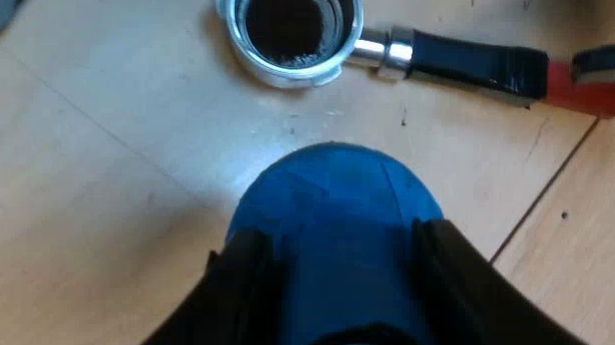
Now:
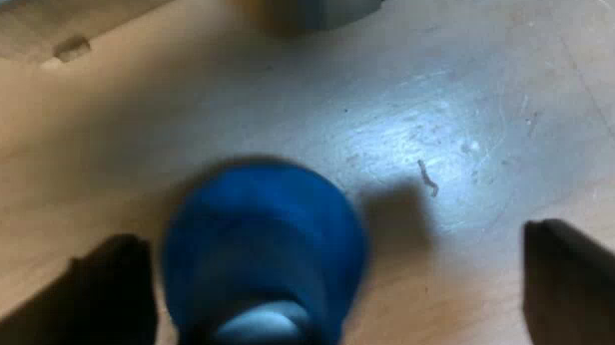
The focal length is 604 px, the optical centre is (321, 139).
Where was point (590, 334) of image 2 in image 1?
on the gripper
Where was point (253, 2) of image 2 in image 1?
out of view
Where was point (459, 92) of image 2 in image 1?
[9, 151]
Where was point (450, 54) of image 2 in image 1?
out of view
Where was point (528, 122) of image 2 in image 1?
[61, 153]
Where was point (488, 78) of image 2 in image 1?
[25, 137]
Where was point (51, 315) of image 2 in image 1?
on the gripper
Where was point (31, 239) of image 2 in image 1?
out of view
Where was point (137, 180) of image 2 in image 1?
out of view
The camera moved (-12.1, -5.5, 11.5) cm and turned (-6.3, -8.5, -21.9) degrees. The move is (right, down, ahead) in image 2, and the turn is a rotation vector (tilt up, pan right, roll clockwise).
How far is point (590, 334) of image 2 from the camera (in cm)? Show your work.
Same point in image 1: it moves with the camera, so can't triangulate
Depth by eye ≈ 9.3 cm
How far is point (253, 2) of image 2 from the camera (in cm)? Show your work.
Same point in image 1: out of view, so can't triangulate
Depth by eye ≈ 15.9 cm
